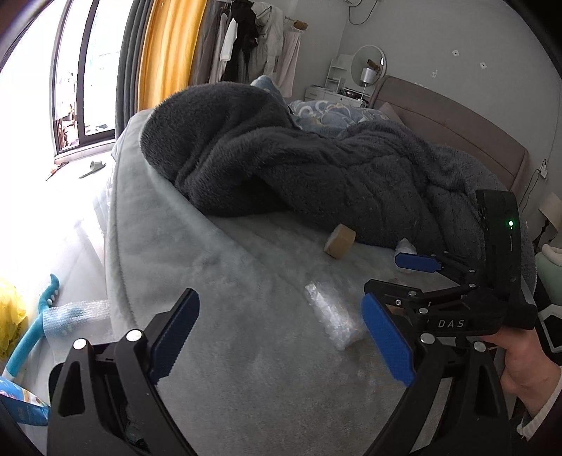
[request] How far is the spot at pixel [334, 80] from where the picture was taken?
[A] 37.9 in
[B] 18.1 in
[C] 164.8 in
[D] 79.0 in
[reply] [D]
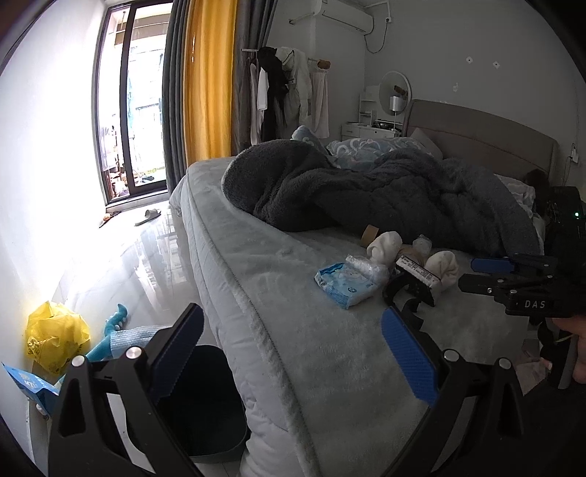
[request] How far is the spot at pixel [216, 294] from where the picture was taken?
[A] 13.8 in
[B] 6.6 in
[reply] [A]
